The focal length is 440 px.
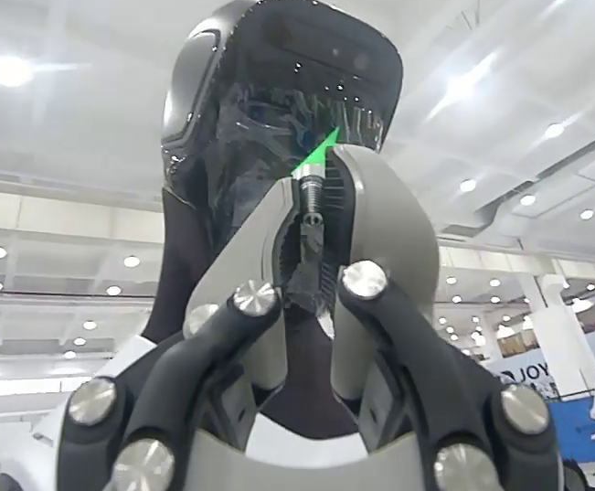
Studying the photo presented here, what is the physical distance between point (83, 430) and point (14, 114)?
16.423 ft

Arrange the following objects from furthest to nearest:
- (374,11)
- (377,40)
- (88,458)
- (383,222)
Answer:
(374,11) > (377,40) > (383,222) > (88,458)

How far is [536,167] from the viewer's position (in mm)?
5827

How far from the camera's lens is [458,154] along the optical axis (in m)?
5.369

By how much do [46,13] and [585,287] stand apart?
780.1 cm

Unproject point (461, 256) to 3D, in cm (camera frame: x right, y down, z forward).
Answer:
(257.1, 15.5, 670.9)

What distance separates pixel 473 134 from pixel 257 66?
5513mm

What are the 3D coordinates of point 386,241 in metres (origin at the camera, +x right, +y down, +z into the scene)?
(0.023, -0.001, 0.105)

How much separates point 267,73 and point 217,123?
4.6 cm

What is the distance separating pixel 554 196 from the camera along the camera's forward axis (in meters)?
6.283

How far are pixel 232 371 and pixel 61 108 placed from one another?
4828 mm

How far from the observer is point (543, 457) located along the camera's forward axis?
0.068 meters

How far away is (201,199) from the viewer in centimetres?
30.2

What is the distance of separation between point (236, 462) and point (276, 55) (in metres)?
0.253

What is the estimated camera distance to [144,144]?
15.338 ft

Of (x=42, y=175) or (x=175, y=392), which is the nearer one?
(x=175, y=392)

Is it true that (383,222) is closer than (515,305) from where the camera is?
Yes

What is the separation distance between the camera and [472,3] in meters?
3.948

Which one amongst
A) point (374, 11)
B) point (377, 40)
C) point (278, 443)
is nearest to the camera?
point (278, 443)

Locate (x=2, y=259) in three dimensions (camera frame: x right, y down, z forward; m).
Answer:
(-3.610, 0.189, 5.369)

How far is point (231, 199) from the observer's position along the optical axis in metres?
0.289

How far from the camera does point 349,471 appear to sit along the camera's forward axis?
66 millimetres
